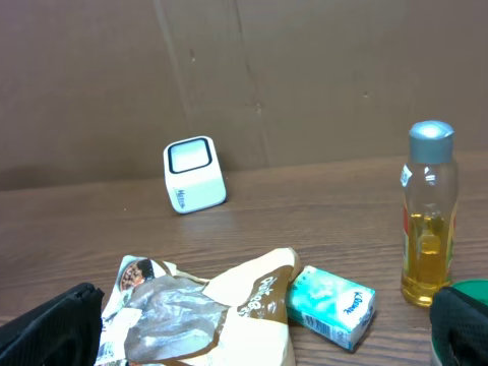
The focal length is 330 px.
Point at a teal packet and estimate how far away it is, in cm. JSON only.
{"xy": [330, 303], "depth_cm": 29.2}
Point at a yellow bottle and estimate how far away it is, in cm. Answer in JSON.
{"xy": [430, 171], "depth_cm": 25.3}
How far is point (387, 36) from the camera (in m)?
0.509
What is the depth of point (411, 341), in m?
0.274
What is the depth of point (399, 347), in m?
0.271
